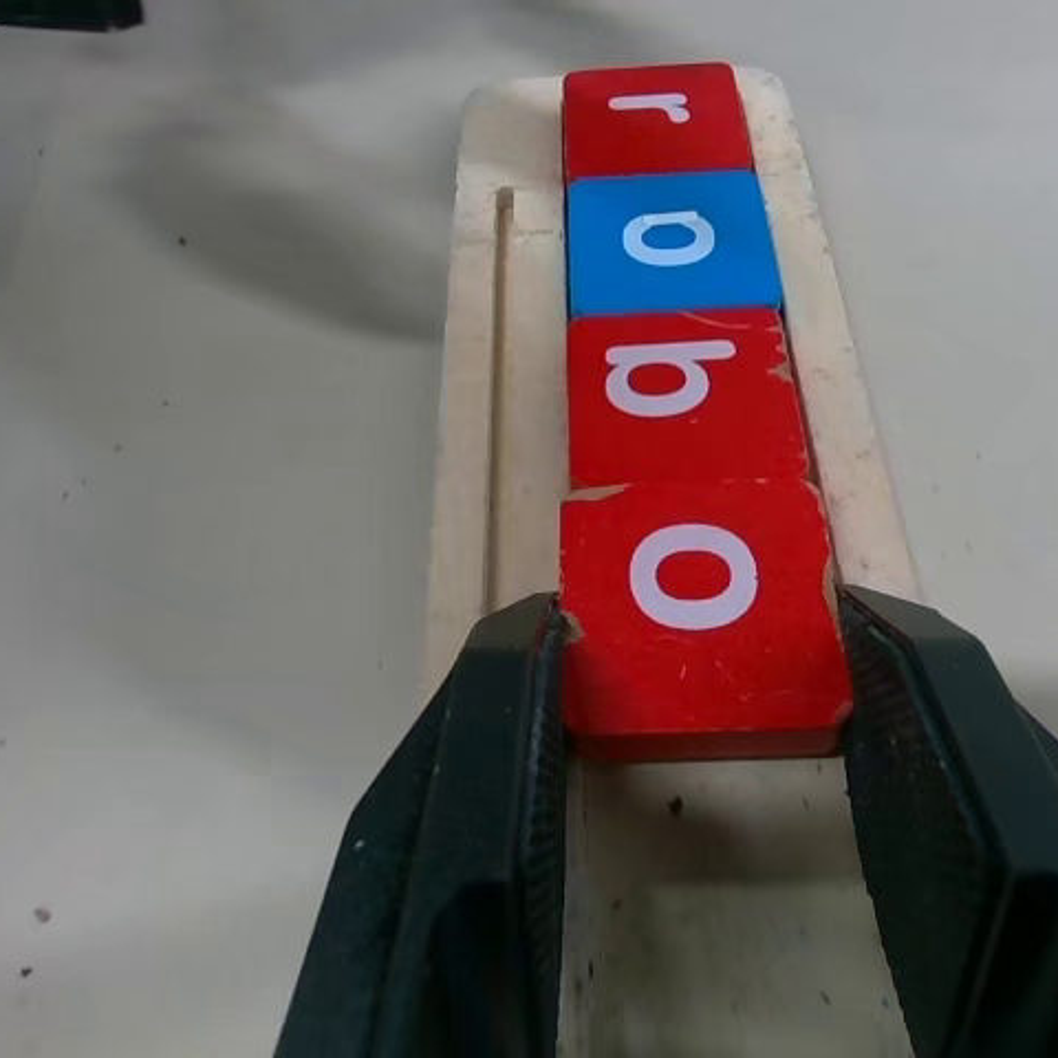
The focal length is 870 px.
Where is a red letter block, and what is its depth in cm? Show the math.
Pixel: (704, 651)
Edge pixels: (573, 624), (835, 616)
Size in pixels = sqrt((835 - 573)**2 + (624 - 616)**2) = 262 px
Actual size ~ 2.7 cm
Depth = focal length * actual size / size in pixels = 870 * 2.7 / 262 = 9.0 cm
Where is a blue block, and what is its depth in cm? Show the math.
Pixel: (655, 243)
Edge pixels: (567, 247), (769, 238)
Size in pixels = sqrt((769 - 567)**2 + (247 - 238)**2) = 202 px
Actual size ~ 3.1 cm
Depth = focal length * actual size / size in pixels = 870 * 3.1 / 202 = 13.4 cm
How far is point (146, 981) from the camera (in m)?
0.09
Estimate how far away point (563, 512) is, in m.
0.10
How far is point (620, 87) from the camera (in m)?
0.15
